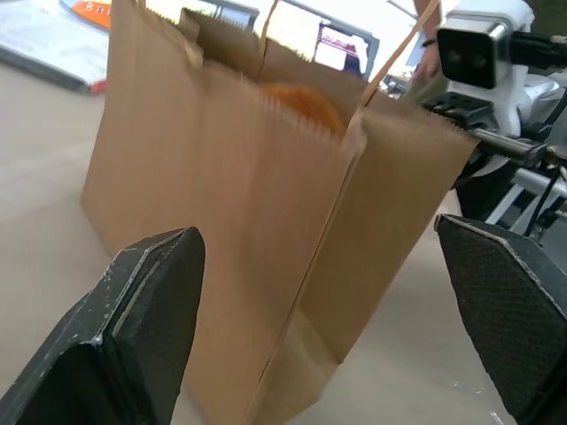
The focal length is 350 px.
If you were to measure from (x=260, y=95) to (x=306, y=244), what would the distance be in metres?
0.052

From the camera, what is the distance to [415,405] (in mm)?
192

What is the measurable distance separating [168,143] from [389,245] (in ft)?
0.350

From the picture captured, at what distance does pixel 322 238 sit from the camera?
98 mm

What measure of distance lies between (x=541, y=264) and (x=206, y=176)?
0.111 meters

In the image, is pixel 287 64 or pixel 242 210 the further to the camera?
pixel 287 64

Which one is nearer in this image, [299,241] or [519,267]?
[519,267]

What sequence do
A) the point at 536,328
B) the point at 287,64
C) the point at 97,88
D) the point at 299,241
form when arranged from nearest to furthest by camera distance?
1. the point at 536,328
2. the point at 299,241
3. the point at 287,64
4. the point at 97,88

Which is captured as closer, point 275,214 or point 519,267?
point 519,267

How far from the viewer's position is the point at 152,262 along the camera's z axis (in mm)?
69

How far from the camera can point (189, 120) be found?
146mm

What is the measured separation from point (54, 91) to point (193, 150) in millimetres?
356

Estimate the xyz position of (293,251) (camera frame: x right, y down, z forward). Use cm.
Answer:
(0.3, 1.2, 10.6)

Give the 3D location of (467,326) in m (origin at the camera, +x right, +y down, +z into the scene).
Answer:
(0.045, 0.028, 0.084)

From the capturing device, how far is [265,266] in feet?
0.377

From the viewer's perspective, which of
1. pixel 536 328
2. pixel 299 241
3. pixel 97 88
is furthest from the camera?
pixel 97 88

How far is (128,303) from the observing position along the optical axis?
6.0cm

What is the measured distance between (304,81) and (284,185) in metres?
0.084

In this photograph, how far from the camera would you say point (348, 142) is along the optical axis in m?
0.091

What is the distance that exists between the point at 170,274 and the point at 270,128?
60mm

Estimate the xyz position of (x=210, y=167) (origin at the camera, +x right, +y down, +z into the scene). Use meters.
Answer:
(-0.028, -0.017, 0.137)

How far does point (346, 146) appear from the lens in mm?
92

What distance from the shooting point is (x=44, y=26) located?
48.1 centimetres
